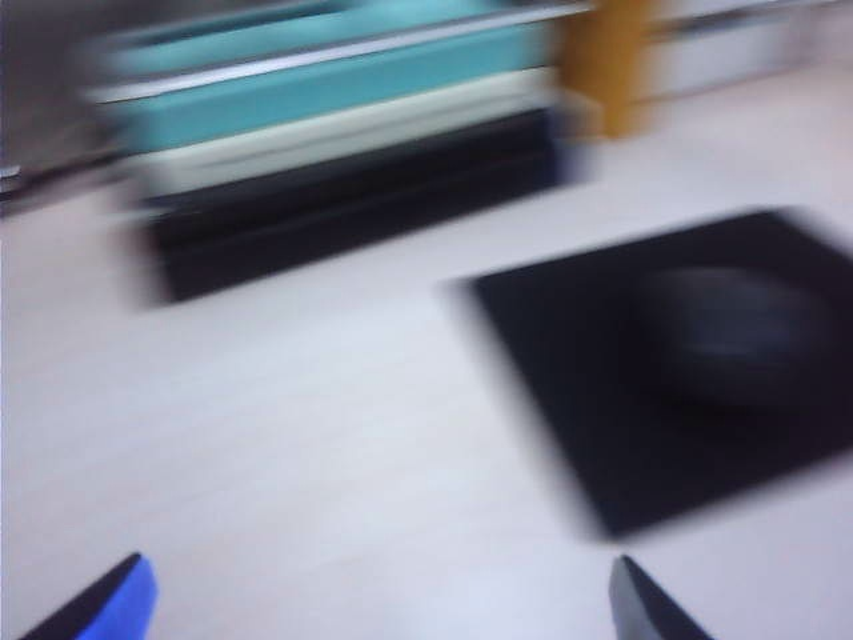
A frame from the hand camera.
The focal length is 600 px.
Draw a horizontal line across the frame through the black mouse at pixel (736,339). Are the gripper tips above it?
no
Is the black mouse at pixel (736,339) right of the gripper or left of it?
right
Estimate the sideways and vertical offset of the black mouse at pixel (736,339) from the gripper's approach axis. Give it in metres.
right 0.127 m, down 0.045 m
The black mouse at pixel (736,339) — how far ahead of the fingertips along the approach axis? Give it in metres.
around 0.146 m
